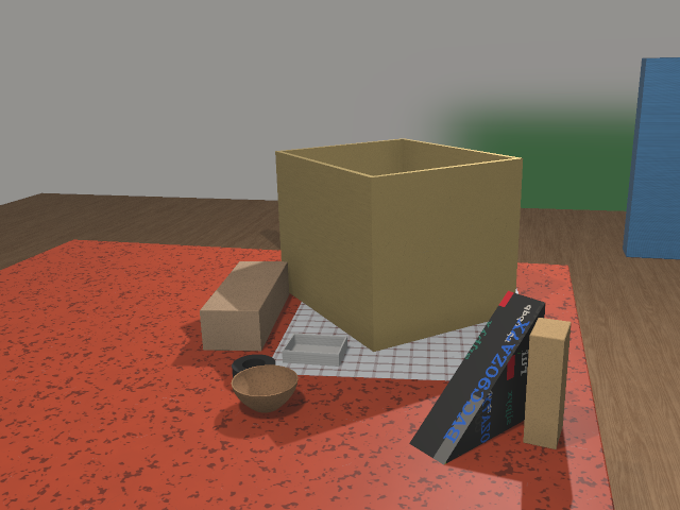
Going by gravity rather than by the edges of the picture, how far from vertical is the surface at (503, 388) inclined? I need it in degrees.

0°

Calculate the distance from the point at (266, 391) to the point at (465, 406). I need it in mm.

266 mm

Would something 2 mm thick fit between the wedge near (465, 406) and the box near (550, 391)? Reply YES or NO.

YES

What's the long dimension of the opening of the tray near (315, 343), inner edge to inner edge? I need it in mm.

79 mm

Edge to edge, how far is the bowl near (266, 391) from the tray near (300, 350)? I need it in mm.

81 mm

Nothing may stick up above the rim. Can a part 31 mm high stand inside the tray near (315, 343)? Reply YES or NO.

NO

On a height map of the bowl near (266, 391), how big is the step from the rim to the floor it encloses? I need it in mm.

31 mm

